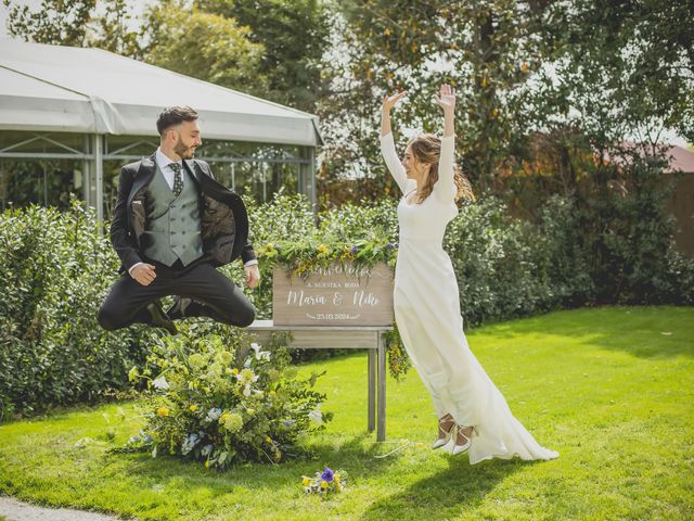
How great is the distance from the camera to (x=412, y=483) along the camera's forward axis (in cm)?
507

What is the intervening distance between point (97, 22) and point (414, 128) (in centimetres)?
1604

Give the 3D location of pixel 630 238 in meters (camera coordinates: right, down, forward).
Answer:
(4.73, -0.37, 14.26)

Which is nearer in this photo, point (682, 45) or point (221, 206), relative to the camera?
point (221, 206)

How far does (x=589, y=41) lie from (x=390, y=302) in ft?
33.0

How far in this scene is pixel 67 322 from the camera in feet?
24.3

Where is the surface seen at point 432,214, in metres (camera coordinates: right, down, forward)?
(0.52, -0.28, 5.27)

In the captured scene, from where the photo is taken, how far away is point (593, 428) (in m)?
6.20

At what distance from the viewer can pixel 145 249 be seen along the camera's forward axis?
17.1 feet

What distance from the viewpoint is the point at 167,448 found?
19.0ft

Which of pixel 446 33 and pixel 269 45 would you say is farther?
pixel 269 45

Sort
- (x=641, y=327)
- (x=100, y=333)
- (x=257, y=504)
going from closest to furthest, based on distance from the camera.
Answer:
(x=257, y=504) < (x=100, y=333) < (x=641, y=327)

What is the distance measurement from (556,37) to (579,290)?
14.8ft

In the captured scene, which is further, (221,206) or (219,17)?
(219,17)

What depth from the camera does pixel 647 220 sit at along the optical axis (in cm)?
1417

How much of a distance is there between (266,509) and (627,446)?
8.08ft

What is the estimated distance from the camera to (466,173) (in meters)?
15.5

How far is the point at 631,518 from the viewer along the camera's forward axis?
4.34m

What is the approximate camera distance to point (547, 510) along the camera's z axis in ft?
14.7

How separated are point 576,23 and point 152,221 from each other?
38.8ft

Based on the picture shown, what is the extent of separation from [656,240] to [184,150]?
10725 mm

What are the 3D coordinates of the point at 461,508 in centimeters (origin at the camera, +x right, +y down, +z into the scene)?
(61, 132, 455)

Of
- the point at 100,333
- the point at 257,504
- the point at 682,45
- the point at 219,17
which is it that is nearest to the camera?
the point at 257,504
